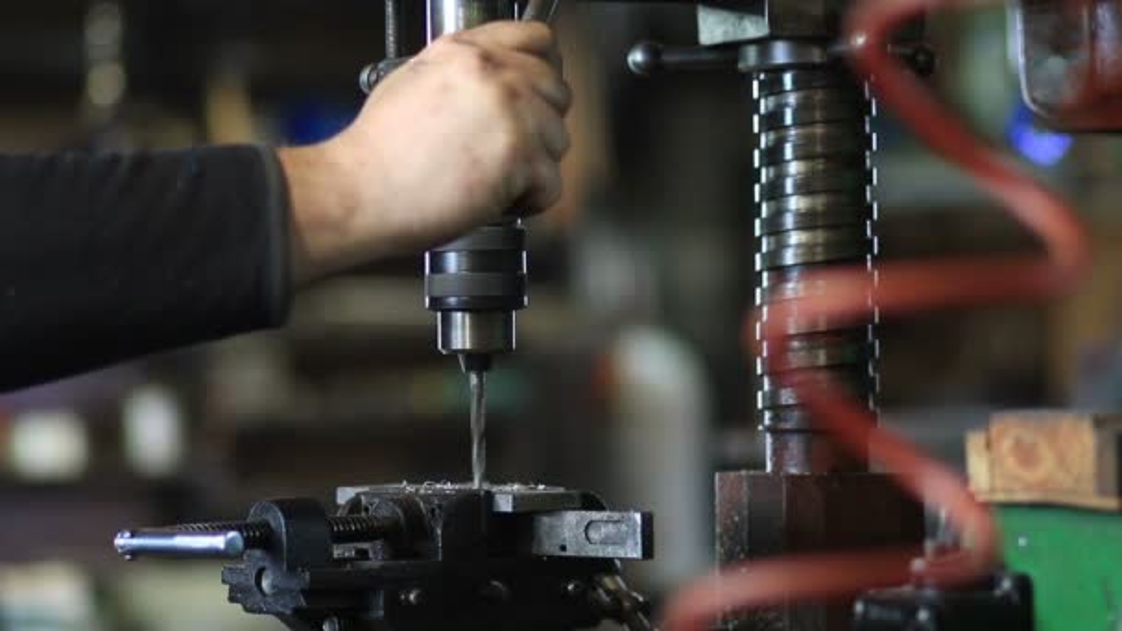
Checking: how far is the drill bit from my camera right now?
1: 661 millimetres
2: 1133 millimetres
Answer: 2: 1133 millimetres
how wide would u say the drill bit is
In millimetres, please.
Answer: 6 millimetres
